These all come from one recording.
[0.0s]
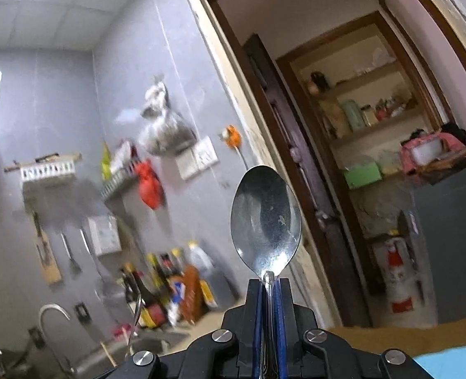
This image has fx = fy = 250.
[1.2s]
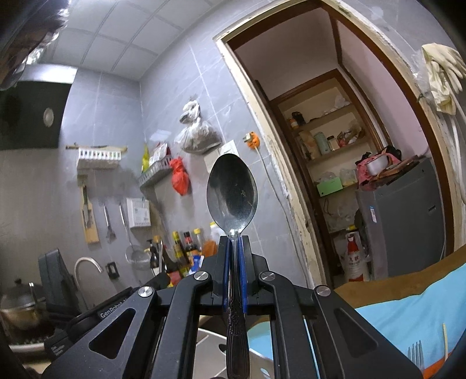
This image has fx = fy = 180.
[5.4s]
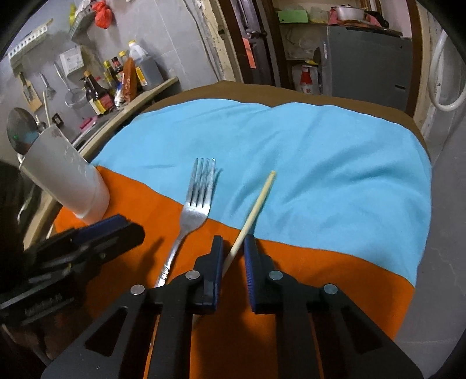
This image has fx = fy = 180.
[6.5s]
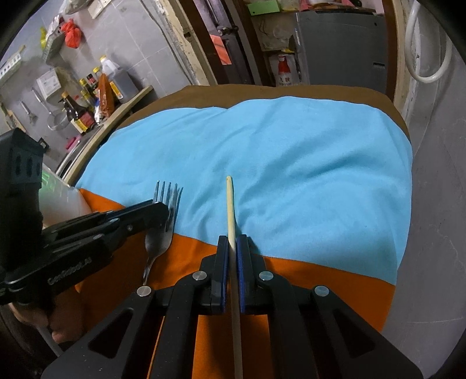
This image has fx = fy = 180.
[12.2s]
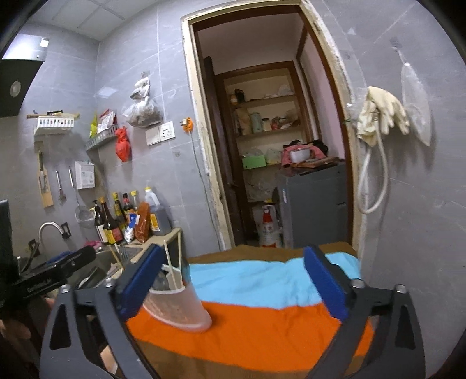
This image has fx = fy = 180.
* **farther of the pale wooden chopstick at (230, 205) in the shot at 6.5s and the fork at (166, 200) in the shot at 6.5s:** the fork
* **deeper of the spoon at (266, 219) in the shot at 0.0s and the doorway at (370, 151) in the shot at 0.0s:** the doorway
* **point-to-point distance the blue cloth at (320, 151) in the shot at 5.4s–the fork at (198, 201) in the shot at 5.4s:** 114 millimetres
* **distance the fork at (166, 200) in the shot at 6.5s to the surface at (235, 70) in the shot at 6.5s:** 1261 millimetres
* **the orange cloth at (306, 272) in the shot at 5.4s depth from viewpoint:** 99 millimetres
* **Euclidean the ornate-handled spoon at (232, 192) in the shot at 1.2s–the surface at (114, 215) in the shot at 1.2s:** 913 millimetres
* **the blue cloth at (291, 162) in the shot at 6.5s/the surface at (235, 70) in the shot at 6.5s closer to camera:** the blue cloth at (291, 162) in the shot at 6.5s
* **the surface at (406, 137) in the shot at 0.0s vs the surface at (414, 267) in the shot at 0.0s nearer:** the surface at (414, 267) in the shot at 0.0s
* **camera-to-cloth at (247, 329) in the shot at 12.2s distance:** 274 millimetres
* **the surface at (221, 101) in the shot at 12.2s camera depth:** 1883 millimetres
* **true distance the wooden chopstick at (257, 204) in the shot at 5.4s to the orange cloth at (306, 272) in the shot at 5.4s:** 60 millimetres
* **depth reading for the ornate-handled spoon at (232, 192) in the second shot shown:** 133 millimetres
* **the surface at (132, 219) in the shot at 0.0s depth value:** 1156 millimetres
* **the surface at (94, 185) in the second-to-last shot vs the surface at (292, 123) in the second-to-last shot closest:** the surface at (292, 123) in the second-to-last shot
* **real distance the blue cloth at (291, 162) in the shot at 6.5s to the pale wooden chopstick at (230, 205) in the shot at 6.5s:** 56 millimetres
